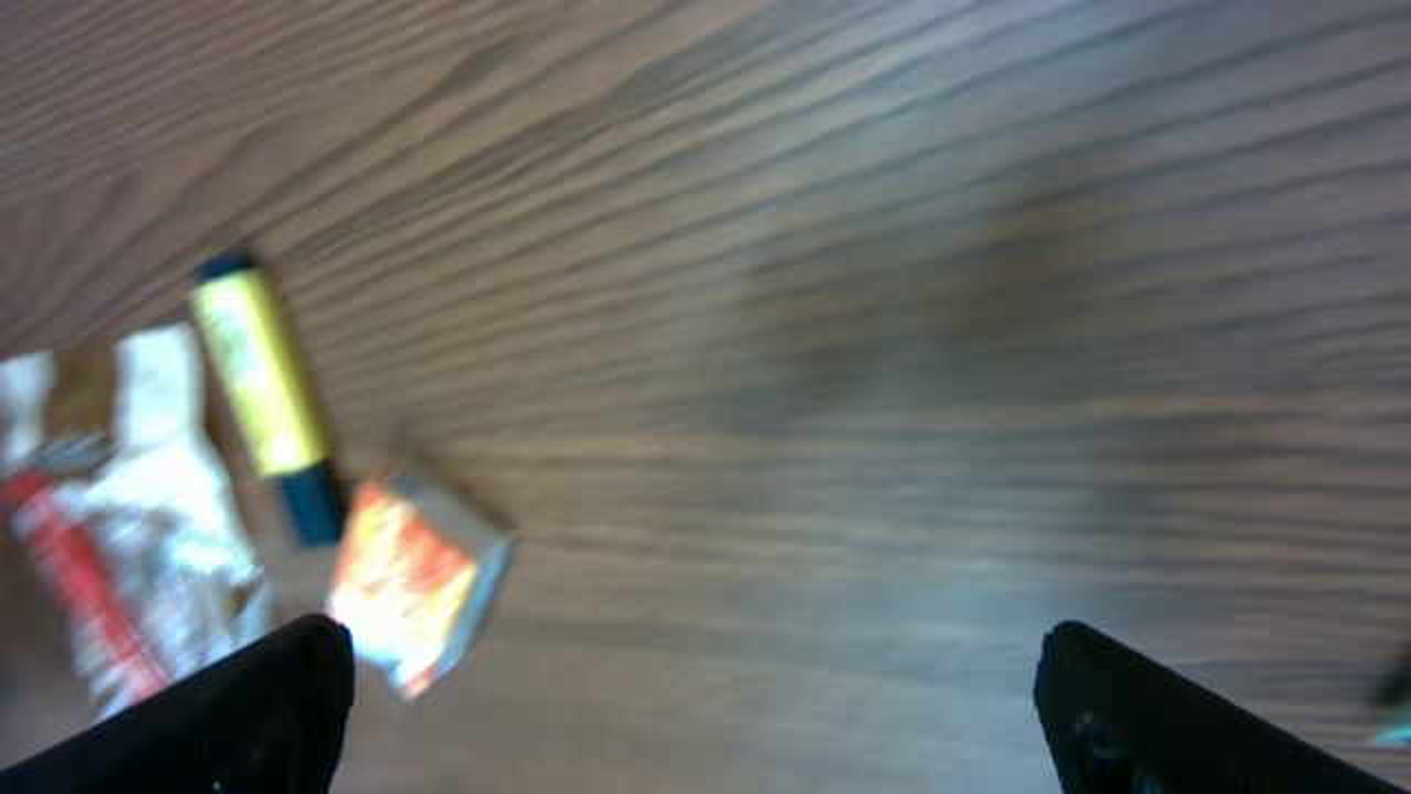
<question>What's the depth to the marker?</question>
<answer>Around 25.8cm.</answer>
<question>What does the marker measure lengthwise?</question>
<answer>Around 11.3cm.</answer>
